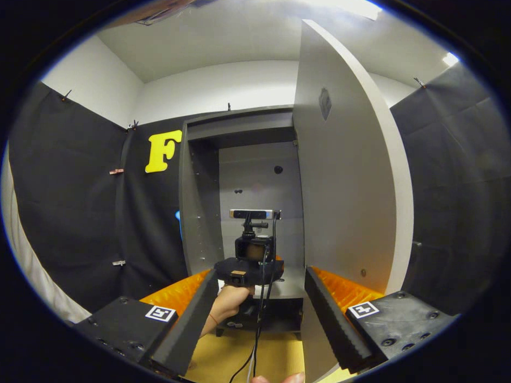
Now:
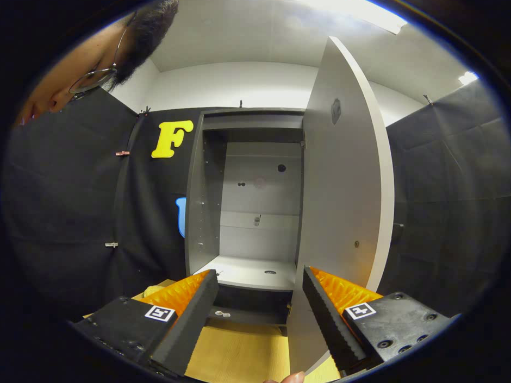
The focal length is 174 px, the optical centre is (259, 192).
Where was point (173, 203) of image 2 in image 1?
[173, 217]
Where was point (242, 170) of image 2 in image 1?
[237, 177]
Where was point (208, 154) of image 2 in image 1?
[198, 164]
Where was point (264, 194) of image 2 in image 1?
[263, 199]
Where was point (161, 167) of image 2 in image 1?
[157, 181]
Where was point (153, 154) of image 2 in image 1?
[147, 169]
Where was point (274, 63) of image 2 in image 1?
[257, 62]
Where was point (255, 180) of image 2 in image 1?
[252, 185]
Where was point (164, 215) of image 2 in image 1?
[167, 230]
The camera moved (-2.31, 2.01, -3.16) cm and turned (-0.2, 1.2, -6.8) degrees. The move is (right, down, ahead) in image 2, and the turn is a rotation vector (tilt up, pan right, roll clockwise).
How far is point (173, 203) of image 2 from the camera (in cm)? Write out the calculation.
Same point in image 1: (173, 217)
Lens distortion: too large to triangulate
Depth ≈ 85.8 cm
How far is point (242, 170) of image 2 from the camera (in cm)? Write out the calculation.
Same point in image 1: (237, 177)
Lens distortion: small
Corrected for the turn = (237, 177) rotated by (0.2, -1.2, 6.8) degrees = (235, 174)
Shift in x = 235 - 242 = -7 px, too small to triangulate
Depth ≈ 76.0 cm
